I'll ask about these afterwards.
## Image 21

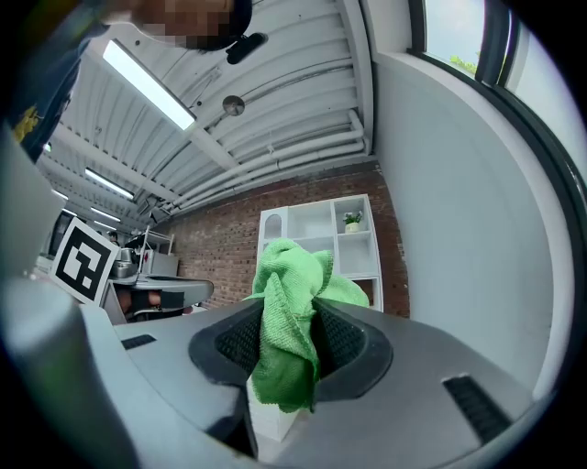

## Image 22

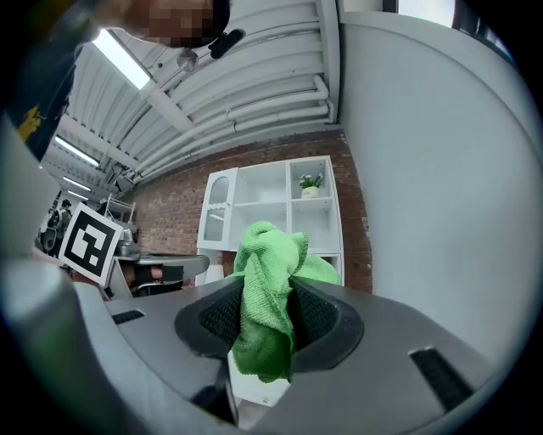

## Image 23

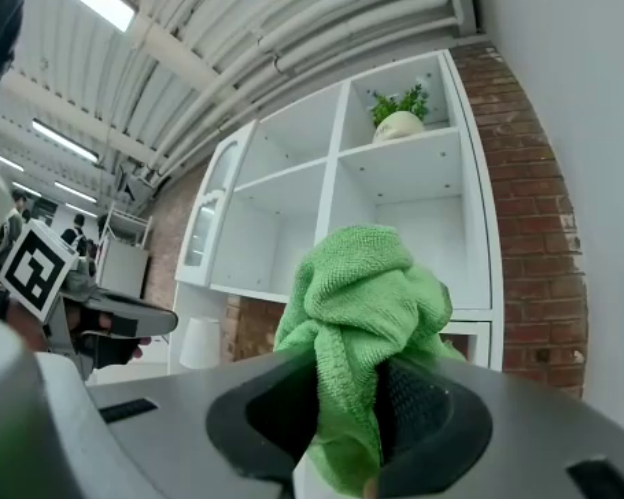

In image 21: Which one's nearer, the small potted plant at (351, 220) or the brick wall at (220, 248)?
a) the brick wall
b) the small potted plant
b) the small potted plant
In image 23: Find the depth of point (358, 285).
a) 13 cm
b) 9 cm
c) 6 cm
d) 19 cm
b) 9 cm
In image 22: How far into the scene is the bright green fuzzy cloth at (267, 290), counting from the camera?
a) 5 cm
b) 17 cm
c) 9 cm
c) 9 cm
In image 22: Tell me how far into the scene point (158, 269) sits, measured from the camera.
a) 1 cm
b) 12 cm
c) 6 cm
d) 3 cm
b) 12 cm
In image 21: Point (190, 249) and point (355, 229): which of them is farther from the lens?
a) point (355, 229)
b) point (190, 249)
b) point (190, 249)
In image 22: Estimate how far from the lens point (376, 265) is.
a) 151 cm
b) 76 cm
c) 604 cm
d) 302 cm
b) 76 cm
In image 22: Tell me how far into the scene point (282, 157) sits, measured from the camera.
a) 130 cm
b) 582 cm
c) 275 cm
a) 130 cm
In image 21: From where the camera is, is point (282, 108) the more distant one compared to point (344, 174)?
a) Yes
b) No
b) No
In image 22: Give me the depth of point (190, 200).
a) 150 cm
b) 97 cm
a) 150 cm
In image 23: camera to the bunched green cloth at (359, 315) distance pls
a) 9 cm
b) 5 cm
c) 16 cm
a) 9 cm
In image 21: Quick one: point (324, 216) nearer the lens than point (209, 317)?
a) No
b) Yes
a) No
